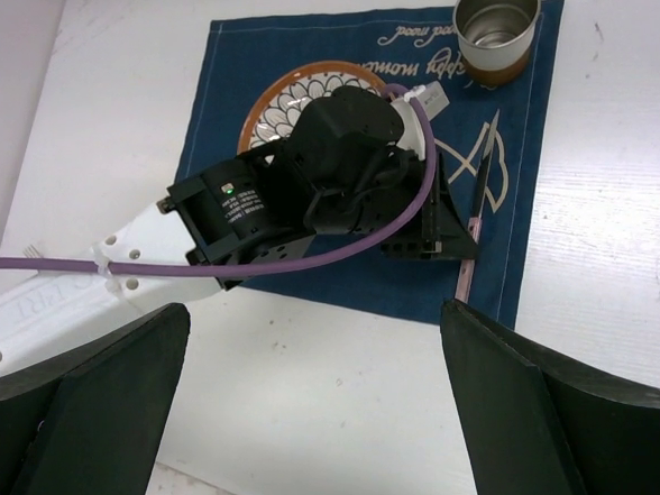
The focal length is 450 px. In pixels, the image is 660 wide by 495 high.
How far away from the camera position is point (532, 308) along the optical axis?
0.436 metres

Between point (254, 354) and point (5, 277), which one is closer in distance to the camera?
point (254, 354)

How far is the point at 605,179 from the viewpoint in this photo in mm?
433

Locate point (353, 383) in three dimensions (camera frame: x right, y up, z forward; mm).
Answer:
(25, -150, 486)

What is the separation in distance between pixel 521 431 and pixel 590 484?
0.022m

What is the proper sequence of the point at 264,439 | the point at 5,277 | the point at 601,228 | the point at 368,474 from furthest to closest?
the point at 5,277 → the point at 264,439 → the point at 368,474 → the point at 601,228

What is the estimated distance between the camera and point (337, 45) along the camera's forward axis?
22.13 inches

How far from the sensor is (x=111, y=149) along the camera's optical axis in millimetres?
676

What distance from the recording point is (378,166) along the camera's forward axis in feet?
1.008

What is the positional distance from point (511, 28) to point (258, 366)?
18.44 inches

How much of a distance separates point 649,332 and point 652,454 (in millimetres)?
433

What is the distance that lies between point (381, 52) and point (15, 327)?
0.469 m

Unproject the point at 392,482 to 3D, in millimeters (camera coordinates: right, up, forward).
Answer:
(65, -243, 455)

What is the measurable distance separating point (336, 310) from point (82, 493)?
426 mm

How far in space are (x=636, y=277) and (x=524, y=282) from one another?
0.097 meters

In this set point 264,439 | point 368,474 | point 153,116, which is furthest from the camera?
point 153,116

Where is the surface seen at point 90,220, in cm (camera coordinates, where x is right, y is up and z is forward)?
(-36.3, 4.1, 66.7)

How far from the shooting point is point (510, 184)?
0.461 meters

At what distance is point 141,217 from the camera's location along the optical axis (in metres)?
0.290

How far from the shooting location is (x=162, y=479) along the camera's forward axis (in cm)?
55.0

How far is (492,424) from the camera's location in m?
0.102

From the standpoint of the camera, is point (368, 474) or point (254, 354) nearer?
point (368, 474)

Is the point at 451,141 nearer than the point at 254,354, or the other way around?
the point at 451,141
